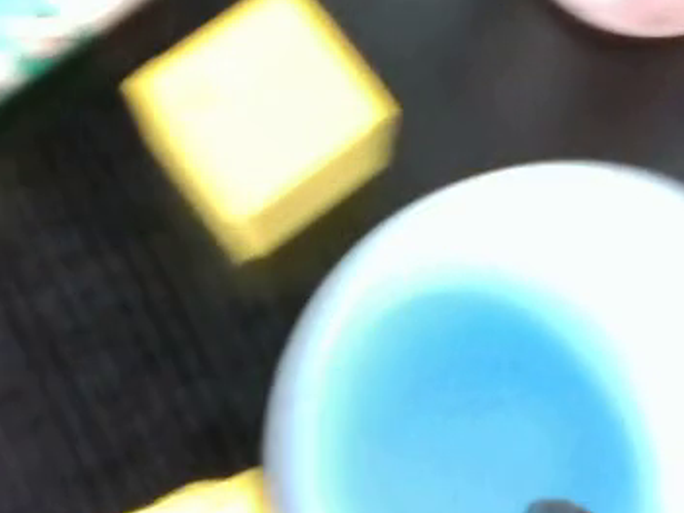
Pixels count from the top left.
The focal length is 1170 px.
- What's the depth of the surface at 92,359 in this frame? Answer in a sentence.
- The z-distance from the camera to the surface at 92,359 is 10.5 inches.
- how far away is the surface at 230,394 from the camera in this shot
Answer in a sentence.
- From the viewpoint of this photo, the surface at 230,394 is 10.5 inches away.
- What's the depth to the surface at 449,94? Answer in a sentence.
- The camera's distance to the surface at 449,94 comes out to 11.3 inches.
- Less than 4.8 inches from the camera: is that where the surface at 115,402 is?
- No.
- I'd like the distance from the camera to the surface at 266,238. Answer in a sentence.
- The surface at 266,238 is at a depth of 10.5 inches.
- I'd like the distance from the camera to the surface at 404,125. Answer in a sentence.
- The camera's distance to the surface at 404,125 comes out to 11.2 inches.
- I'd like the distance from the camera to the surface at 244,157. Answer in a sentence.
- The surface at 244,157 lies at roughly 9.5 inches from the camera.
